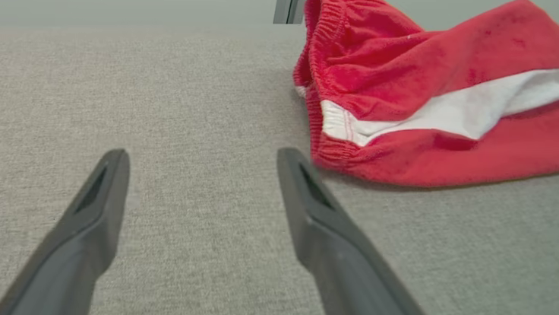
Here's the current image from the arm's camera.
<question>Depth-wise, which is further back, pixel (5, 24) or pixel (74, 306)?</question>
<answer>pixel (5, 24)</answer>
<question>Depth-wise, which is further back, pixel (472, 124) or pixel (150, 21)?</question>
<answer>pixel (150, 21)</answer>
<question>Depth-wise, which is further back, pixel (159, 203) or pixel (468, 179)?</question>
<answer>pixel (468, 179)</answer>
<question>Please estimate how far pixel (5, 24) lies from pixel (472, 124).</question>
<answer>about 68.5 cm</answer>
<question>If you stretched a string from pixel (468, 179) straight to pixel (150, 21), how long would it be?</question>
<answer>about 56.9 cm</answer>
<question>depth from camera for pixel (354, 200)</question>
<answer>about 22.8 cm</answer>
